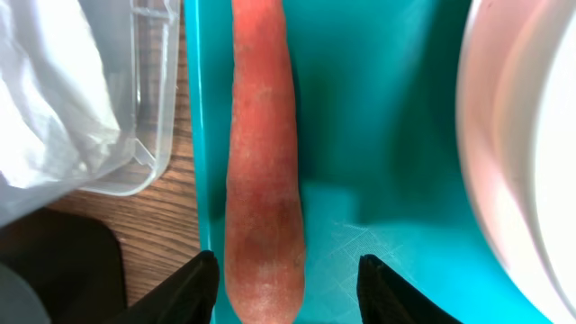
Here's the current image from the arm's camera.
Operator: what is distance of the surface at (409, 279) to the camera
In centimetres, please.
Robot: 11.4 cm.
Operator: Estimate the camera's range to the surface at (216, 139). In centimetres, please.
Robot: 10.4 cm.
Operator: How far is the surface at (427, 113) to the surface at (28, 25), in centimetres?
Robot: 13.6 cm.
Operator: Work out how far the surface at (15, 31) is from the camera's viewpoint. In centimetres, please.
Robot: 9.4 cm.
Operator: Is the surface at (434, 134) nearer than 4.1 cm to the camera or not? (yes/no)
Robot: No.
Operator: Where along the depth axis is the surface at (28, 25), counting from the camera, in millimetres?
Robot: 96 mm.
